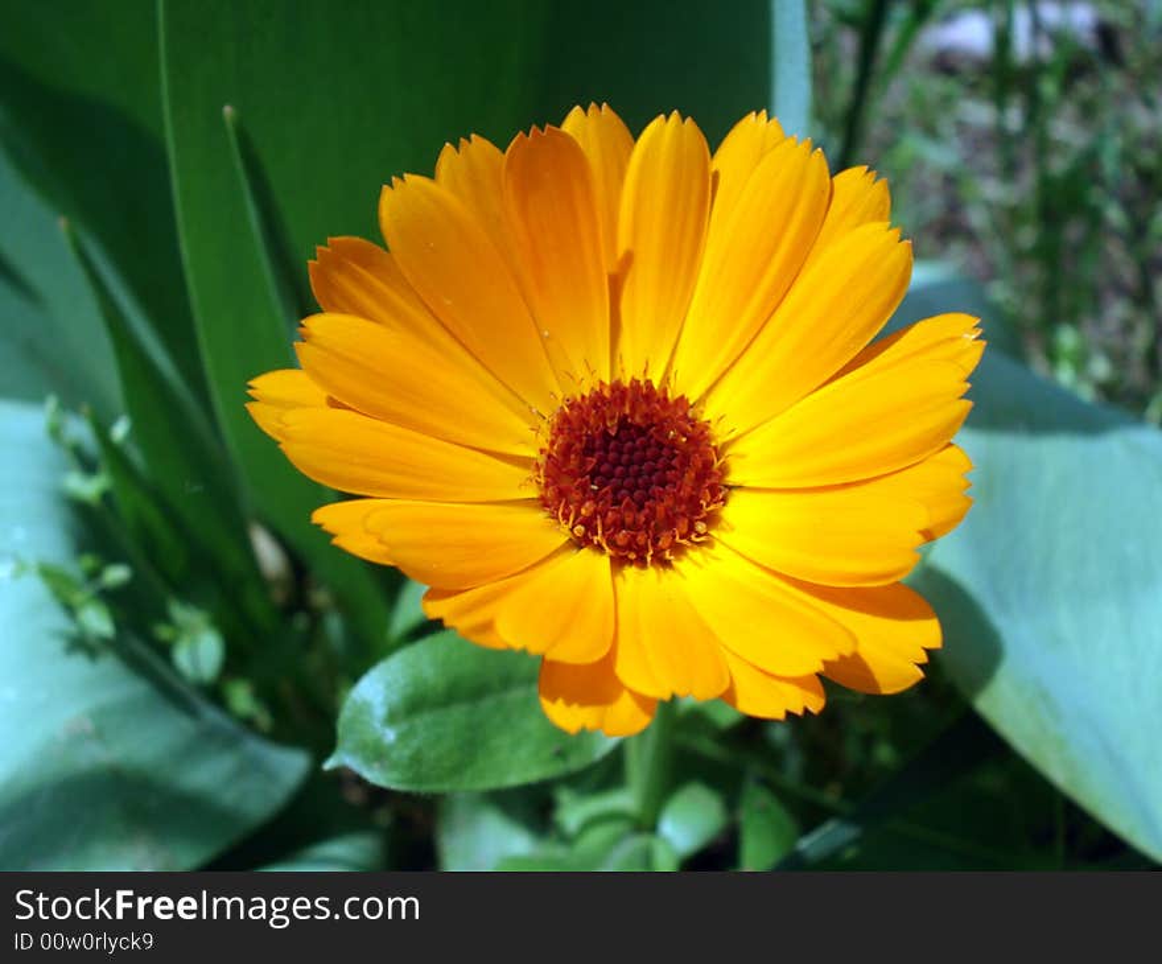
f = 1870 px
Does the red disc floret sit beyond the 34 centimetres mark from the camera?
no
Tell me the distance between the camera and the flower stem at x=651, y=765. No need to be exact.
around 18 centimetres
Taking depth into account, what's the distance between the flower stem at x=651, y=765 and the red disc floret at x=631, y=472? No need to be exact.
around 3 centimetres
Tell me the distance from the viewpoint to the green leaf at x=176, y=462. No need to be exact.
around 20 centimetres
